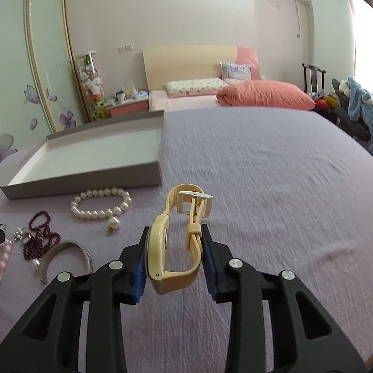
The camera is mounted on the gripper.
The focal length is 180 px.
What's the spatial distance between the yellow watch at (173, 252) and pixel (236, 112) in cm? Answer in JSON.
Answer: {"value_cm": 39.0}
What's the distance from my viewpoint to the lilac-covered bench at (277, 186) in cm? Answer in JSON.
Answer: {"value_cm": 20.6}
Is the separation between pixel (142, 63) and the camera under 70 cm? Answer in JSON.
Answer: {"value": false}
